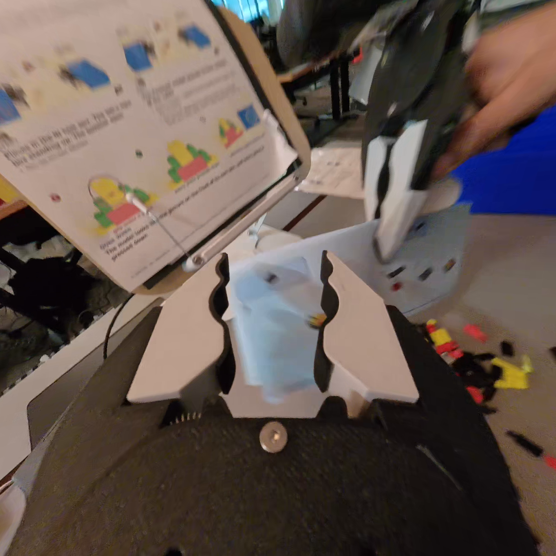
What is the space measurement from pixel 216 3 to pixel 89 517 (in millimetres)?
450

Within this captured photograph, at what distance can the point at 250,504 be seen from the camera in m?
0.04

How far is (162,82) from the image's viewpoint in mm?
255

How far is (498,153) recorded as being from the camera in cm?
31.6

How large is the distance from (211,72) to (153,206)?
0.18 m

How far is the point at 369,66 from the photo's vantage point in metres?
2.51

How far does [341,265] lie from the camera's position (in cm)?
11.8

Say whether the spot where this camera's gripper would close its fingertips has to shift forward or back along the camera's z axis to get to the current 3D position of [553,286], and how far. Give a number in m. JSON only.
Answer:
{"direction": "forward", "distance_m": 0.136}

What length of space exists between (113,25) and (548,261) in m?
0.58

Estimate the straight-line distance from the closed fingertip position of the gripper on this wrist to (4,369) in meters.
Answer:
2.24

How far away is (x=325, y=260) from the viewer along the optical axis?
0.12 metres

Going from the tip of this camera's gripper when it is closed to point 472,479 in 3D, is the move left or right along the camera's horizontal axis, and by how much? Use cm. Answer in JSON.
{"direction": "right", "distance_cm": 3.9}

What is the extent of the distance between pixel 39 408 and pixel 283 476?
1.699 ft

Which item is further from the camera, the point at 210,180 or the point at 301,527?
the point at 210,180

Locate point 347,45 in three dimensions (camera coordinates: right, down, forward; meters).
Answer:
(0.046, -0.152, 0.153)

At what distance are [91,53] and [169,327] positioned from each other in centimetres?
30.7

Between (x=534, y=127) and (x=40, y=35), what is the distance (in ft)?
2.32

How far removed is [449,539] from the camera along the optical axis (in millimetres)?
38

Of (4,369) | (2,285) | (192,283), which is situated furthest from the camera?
(2,285)

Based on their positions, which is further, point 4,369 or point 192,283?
point 4,369

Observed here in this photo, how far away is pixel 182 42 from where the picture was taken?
26.5cm

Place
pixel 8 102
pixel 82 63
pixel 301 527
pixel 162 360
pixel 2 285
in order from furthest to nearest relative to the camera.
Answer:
pixel 2 285
pixel 82 63
pixel 8 102
pixel 162 360
pixel 301 527

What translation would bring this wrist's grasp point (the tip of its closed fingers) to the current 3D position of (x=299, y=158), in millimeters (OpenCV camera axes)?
(33, -172, 210)

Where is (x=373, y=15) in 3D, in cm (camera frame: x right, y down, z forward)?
(5.4, -14.9, 13.2)

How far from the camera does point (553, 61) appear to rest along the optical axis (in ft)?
0.43

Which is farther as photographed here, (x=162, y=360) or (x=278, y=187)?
(x=278, y=187)

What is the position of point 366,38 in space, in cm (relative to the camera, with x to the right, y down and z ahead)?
(5.9, -15.9, 15.5)
